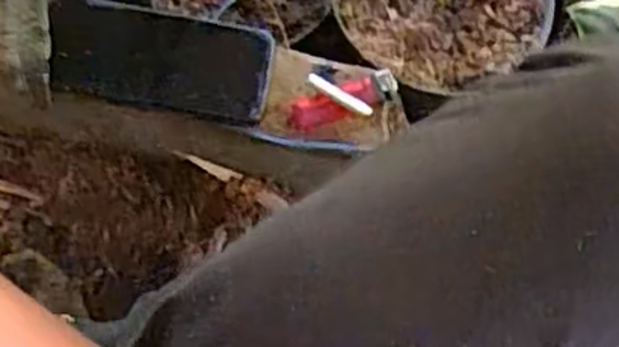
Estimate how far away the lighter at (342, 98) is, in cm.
72.1
